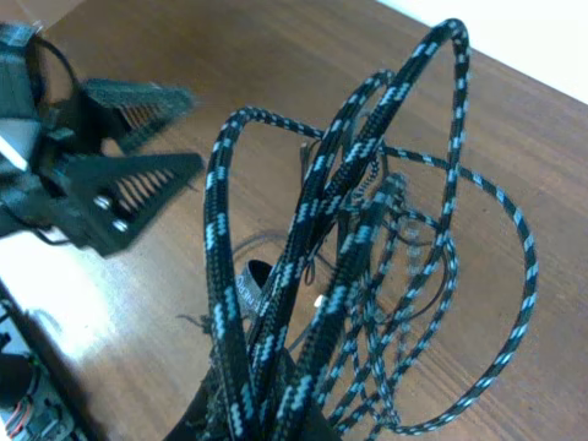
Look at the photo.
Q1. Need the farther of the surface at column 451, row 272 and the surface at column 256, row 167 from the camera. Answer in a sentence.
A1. Between the surface at column 451, row 272 and the surface at column 256, row 167, the object deeper in the scene is the surface at column 256, row 167.

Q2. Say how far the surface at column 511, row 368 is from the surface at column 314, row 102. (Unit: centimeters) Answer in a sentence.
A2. Measured point to point, the surface at column 511, row 368 and the surface at column 314, row 102 are 43.2cm apart.

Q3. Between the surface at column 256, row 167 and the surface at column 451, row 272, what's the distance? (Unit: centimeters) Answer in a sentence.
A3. The estimated distance from the surface at column 451, row 272 to the surface at column 256, row 167 is 29.3cm.

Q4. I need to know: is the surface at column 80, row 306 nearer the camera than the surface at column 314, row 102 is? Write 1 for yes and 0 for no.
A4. 1

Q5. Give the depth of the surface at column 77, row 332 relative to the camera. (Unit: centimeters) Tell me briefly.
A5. The surface at column 77, row 332 sits 50.6cm from the camera.

